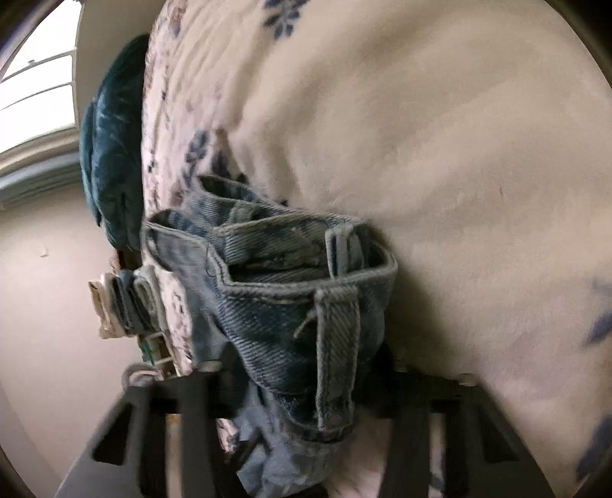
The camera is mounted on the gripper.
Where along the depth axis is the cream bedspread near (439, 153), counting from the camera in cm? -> About 6.3 centimetres.
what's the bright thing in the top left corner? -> a window
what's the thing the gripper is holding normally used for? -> wearing on your legs
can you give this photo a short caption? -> gripper holding folded jeans over a floral bedspread
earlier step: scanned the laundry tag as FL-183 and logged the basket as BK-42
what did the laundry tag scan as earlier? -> the laundry tag scanned as FL-183.
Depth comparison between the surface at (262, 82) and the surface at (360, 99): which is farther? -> That's the surface at (262, 82).
